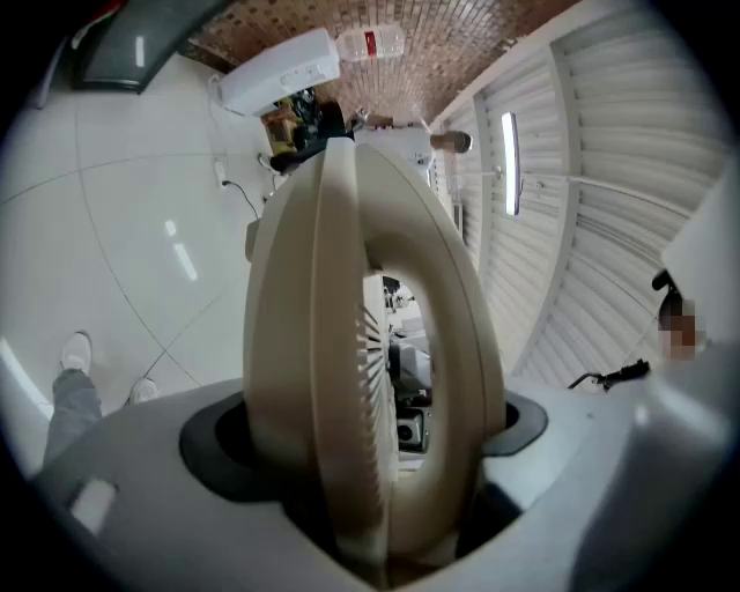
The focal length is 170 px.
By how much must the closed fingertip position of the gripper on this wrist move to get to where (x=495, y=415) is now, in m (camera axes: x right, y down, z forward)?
(0.040, -0.007, -0.060)

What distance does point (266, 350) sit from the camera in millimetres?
58

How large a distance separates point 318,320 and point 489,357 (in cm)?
6.4

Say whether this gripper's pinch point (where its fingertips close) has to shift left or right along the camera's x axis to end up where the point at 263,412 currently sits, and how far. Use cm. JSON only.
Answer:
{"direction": "left", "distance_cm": 5.0}

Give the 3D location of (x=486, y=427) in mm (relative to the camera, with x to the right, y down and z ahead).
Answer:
(44, 51, 49)

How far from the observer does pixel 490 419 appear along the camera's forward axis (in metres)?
0.050

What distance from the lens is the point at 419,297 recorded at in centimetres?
7.6

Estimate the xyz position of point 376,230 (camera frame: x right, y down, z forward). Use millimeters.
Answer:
(2, -27, 72)

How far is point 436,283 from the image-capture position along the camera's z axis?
0.217 feet

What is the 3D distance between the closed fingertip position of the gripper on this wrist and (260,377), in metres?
0.076

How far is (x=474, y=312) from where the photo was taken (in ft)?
0.196

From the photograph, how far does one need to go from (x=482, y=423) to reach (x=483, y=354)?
0.089 ft

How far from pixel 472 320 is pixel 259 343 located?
8.1cm

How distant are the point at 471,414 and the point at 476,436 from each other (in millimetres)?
10

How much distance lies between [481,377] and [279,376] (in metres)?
0.074

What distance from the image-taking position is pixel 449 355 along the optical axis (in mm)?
61

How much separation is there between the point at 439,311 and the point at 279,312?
0.200ft

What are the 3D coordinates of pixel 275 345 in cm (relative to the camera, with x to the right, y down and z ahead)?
(-3.5, 1.9, 5.8)

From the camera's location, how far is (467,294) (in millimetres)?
61

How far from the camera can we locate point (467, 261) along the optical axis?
0.064m

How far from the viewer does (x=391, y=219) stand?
2.80 inches
